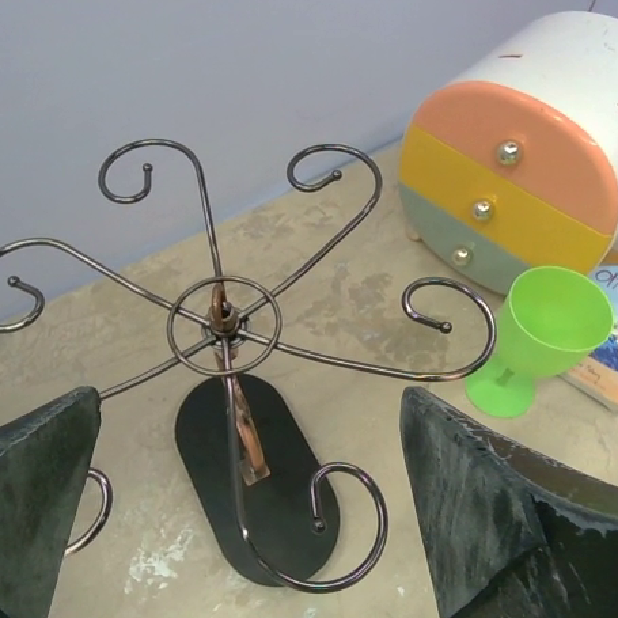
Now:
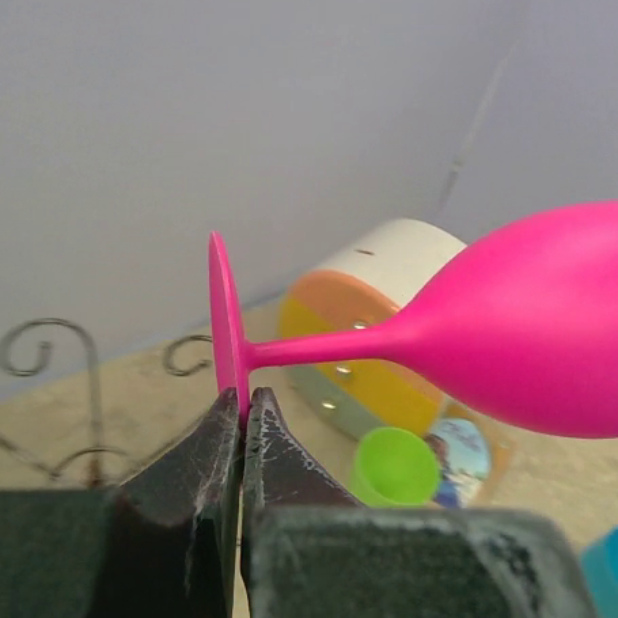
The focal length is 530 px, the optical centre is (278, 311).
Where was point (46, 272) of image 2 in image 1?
[139, 123]
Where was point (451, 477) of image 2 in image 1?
[612, 330]
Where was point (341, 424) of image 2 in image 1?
[477, 276]
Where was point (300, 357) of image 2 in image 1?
moved
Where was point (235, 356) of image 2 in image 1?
moved
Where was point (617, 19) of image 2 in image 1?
out of view
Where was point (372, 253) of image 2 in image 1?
[520, 55]
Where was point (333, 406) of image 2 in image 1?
[468, 255]
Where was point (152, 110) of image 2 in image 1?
out of view
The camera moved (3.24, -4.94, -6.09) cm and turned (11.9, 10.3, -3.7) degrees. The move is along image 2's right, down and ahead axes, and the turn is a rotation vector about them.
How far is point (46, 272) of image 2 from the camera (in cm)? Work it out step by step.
In image 1: (139, 123)
Lens distortion: small
Without the rotation = (139, 123) rotated by (-11.9, -10.3, 3.7) degrees = (51, 221)
Shift in y = 221 - 272 = -51 px
Pixels from centre = 221 - 311 = -90 px
Depth = (focal length * move down - pixels from centre * move ahead) / shift = (530 * (-4.94) - (-90) * (-6.09)) / (-51) = (-2618.2 - 548.1) / (-51) = -3166.3 / (-51) = 62.1 cm
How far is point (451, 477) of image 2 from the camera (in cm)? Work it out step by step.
In image 1: (612, 330)
Lens distortion: small
Without the rotation = (612, 330) rotated by (-11.9, -10.3, 3.7) degrees = (494, 454)
Shift in x = 494 - 451 = 43 px
Pixels from centre = 494 - 278 = 216 px
Depth = (focal length * move right - pixels from centre * move ahead) / shift = (530 * 3.24 - 216 * (-6.09)) / 43 = (1717.2 - (-1315.44)) / 43 = 3032.64 / 43 = 70.5 cm
